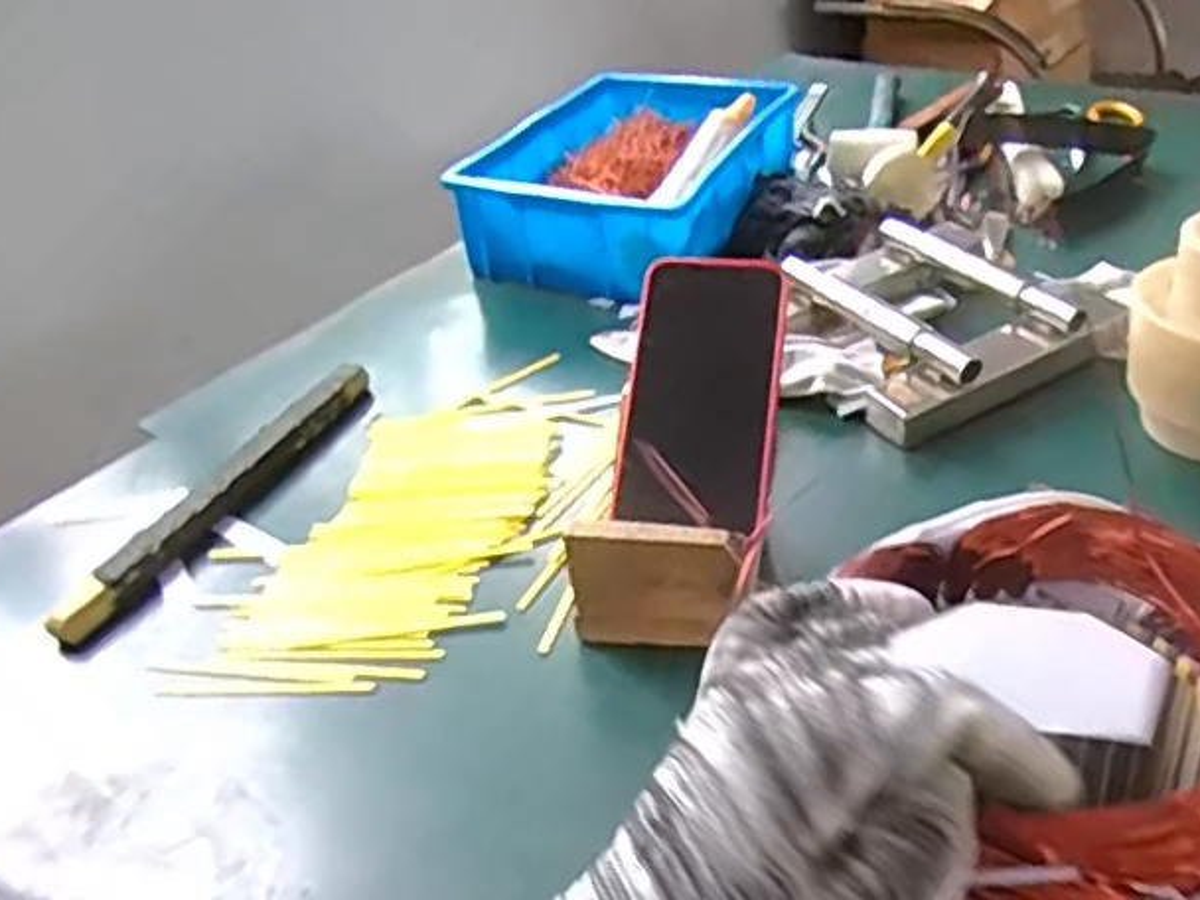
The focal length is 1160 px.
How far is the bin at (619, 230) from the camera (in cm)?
98.1
